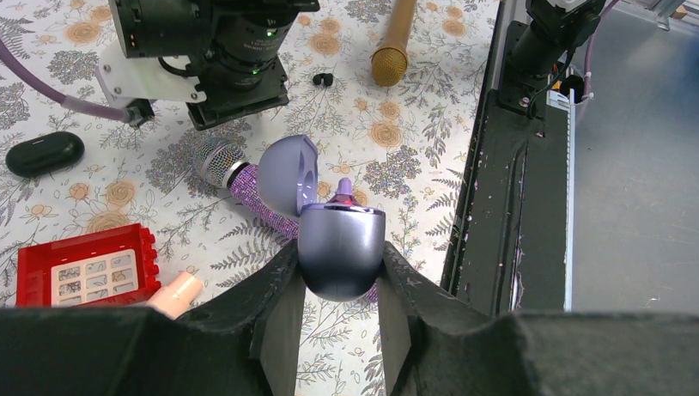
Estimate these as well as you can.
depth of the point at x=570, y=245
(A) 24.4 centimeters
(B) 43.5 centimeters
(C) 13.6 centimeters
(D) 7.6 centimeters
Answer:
(B) 43.5 centimeters
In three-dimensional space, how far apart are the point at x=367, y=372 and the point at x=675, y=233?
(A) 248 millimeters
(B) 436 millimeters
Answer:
(B) 436 millimeters
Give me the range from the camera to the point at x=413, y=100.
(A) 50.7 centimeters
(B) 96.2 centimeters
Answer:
(A) 50.7 centimeters
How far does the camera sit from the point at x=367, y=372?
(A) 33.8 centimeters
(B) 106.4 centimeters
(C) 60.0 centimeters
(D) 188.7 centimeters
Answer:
(A) 33.8 centimeters
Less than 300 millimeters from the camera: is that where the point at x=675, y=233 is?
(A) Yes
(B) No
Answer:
(B) No
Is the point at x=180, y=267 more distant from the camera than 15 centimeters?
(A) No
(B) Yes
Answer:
(B) Yes
